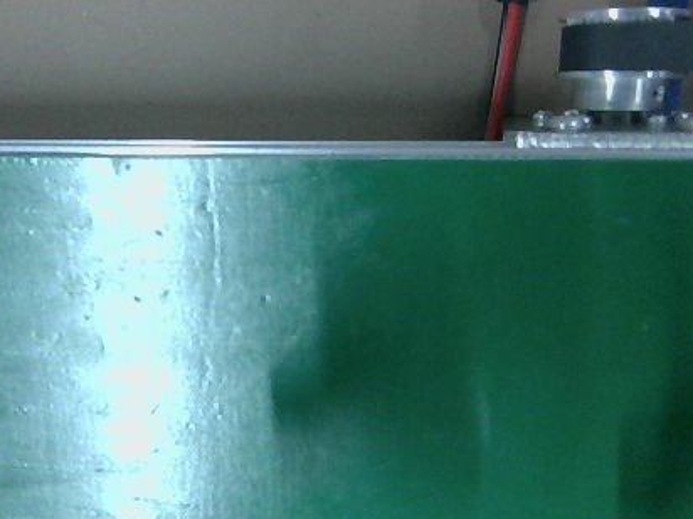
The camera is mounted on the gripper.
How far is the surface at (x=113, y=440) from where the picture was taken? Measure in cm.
18.6
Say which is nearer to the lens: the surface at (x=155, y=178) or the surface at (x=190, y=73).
surface at (x=155, y=178)
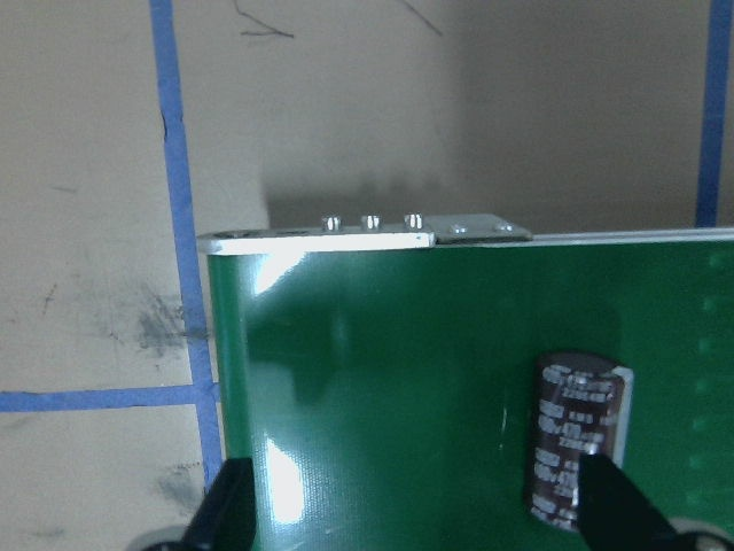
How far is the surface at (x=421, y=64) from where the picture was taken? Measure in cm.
23.5
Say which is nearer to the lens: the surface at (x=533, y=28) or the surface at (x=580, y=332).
surface at (x=580, y=332)
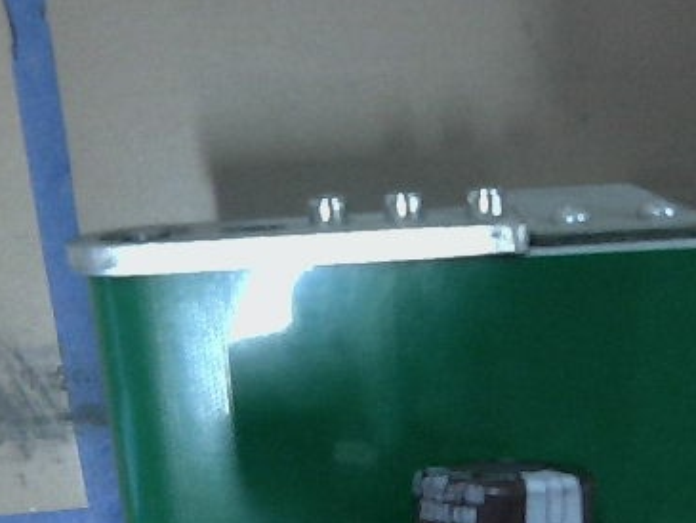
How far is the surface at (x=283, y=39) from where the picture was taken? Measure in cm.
22.0
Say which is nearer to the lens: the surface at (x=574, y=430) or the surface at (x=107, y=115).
surface at (x=574, y=430)
